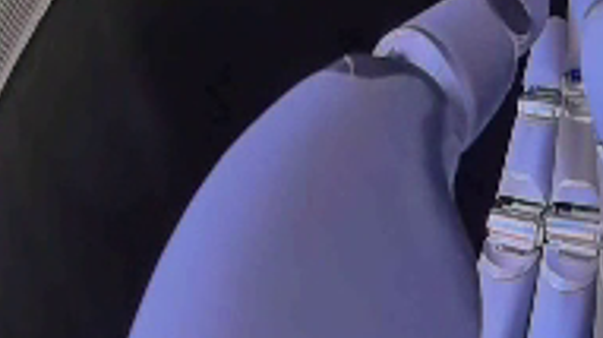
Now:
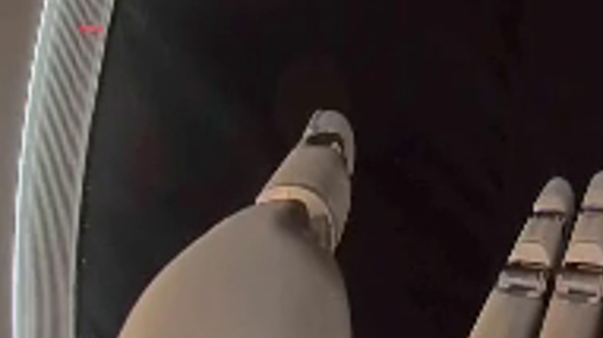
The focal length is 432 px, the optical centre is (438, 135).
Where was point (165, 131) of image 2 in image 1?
[81, 105]
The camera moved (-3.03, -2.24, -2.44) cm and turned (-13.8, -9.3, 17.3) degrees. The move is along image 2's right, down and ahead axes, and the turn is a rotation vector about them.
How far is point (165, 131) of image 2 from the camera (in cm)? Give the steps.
Same point in image 1: (81, 105)
Lens distortion: too large to triangulate
Estimated depth ≈ 95.0 cm
